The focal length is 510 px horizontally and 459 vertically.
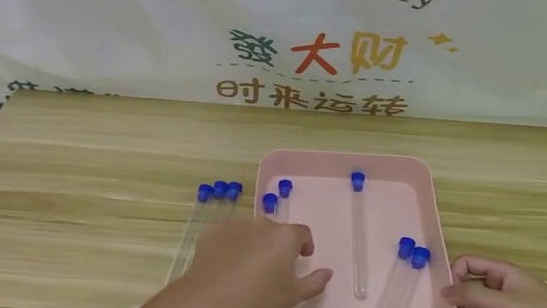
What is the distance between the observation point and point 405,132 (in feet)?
2.150

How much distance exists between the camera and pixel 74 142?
0.641m

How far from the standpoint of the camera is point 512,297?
410 millimetres

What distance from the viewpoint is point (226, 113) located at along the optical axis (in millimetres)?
686

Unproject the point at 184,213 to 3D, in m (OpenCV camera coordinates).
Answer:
(-0.095, 0.069, 0.557)

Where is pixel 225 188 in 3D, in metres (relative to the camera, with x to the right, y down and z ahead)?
(-0.053, 0.042, 0.573)

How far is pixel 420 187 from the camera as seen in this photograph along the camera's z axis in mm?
578

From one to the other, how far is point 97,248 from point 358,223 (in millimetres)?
266

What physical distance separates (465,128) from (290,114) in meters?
0.230

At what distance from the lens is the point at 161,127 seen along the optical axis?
665 millimetres

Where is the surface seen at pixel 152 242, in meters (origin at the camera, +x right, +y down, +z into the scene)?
(-0.122, 0.099, 0.533)

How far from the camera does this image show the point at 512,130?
2.133 feet

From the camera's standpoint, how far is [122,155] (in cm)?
62.5

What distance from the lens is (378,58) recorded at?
0.572m
